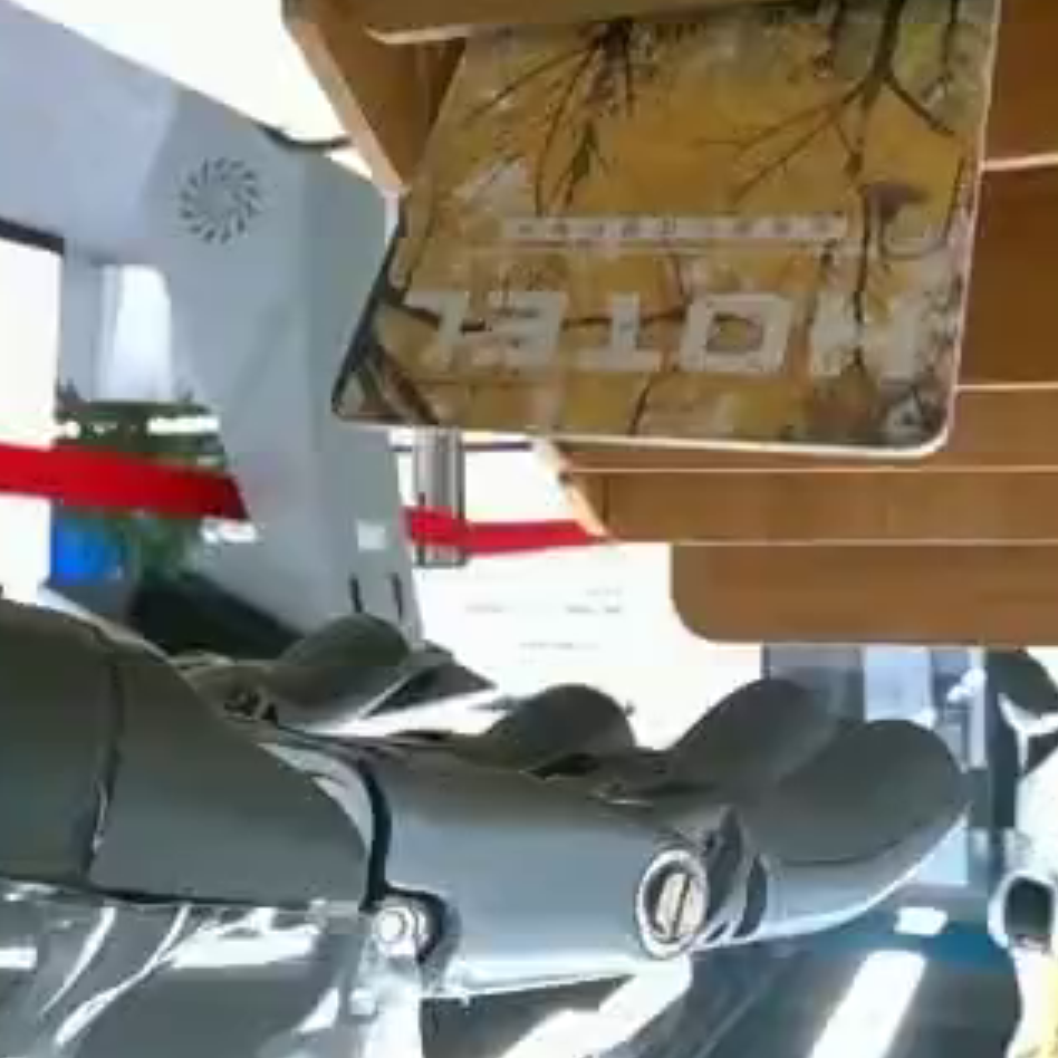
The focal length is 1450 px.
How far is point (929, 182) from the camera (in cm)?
12.7
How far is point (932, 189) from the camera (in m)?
0.127
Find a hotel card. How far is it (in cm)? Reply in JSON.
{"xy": [681, 209], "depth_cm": 13.4}
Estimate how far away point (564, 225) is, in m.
0.137
